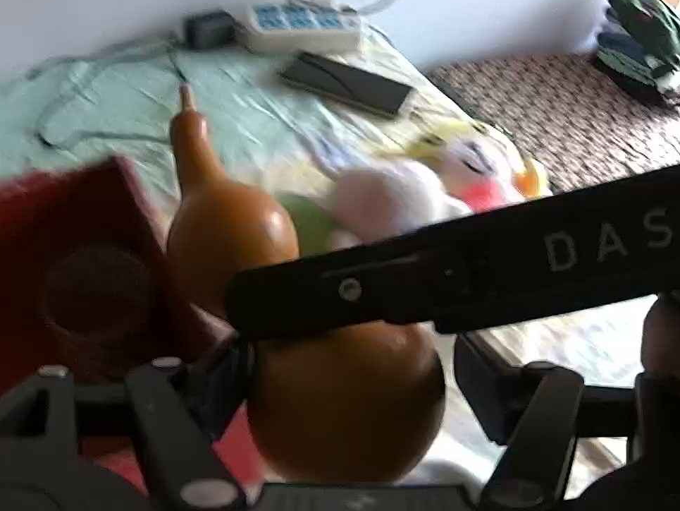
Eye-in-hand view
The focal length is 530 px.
What is the longest measurement of the power strip at (268,27)? In centimeters, please. -> 17.0 centimetres
Estimate the camera's range to the tan gourd at (229,225). In centimeters, please. -> 13.0 centimetres
How far is the power strip at (268,27) from me, looking through this camera? In centimeters, please. -> 67.0 centimetres
